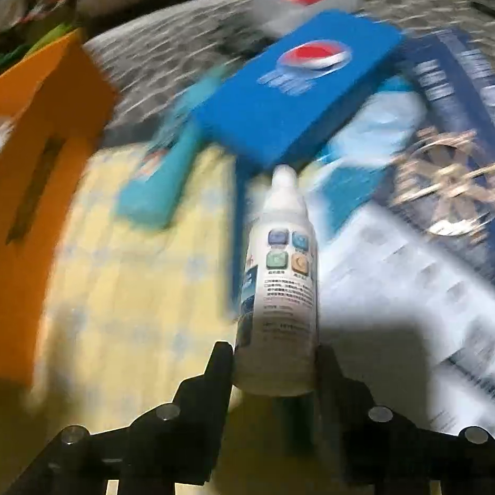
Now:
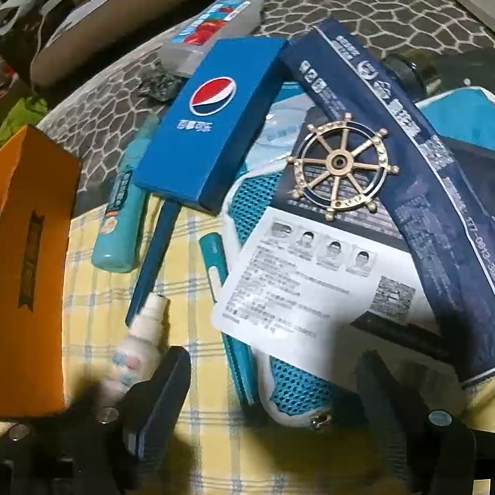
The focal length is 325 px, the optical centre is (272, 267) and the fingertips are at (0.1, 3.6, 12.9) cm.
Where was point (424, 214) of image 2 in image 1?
out of view
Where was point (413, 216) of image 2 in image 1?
out of view
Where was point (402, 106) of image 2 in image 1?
out of view
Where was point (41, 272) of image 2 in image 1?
[43, 207]
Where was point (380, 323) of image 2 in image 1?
[467, 367]
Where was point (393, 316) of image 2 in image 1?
[480, 361]
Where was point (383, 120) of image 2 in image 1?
out of view
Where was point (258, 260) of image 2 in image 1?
[343, 265]
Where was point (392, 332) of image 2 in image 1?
[476, 378]
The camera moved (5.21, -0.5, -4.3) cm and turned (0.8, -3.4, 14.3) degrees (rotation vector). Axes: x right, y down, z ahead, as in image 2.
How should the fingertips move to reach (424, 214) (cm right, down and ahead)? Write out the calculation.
In image 1: out of view, so can't triangulate
Depth by eye ≈ 17.3 cm
Right of the camera ≈ 8.9 cm
Down from the camera ≈ -3.1 cm
From the fingertips = (right, down, depth) − fingertips = (8.9, -3.1, 17.3) − (0.1, 3.6, 12.9) = (8.8, -6.7, 4.4) cm
Would closing now pinch that exact spot? no
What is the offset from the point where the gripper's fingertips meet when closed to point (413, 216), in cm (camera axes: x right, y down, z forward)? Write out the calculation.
In image 1: out of view, so can't triangulate
Depth by eye ≈ 17.6 cm
Right of the camera ≈ 8.3 cm
Down from the camera ≈ -3.0 cm
From the fingertips = (right, down, depth) − fingertips = (8.3, -3.0, 17.6) − (0.1, 3.6, 12.9) = (8.2, -6.6, 4.7) cm
Would closing now pinch that exact spot? no
